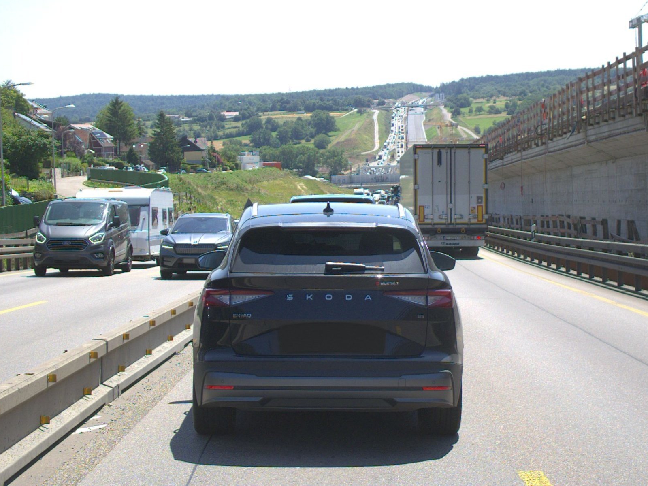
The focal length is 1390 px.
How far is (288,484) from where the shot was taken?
7.89 metres

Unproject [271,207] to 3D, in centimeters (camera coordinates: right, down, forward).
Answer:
(-38, -25, 1005)

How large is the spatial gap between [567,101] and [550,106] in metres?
4.70

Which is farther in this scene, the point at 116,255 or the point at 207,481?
the point at 116,255

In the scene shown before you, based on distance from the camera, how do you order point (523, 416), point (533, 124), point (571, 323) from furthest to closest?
point (533, 124) > point (571, 323) > point (523, 416)

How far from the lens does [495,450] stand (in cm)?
902

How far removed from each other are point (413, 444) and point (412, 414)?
0.35 metres

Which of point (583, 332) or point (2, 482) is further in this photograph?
point (583, 332)

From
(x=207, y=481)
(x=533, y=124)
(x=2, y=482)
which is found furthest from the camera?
(x=533, y=124)

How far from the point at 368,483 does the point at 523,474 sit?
1.00 m

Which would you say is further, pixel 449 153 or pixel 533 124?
pixel 533 124

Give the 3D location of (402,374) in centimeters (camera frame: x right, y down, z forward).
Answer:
(48, 79, 842)

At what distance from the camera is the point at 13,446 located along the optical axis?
803 centimetres

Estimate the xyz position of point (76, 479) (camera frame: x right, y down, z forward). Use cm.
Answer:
(-145, 137, 813)

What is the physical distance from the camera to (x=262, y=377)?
845cm

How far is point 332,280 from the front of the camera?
8.46 meters

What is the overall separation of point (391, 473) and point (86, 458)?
1.94 meters

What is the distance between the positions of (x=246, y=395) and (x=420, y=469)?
1143mm

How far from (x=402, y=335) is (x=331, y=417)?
0.67 m

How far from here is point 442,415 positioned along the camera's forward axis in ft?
27.8

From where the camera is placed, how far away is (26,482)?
7.95 metres

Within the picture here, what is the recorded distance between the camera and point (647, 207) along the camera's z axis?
45.4 meters

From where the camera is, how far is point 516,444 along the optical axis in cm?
935
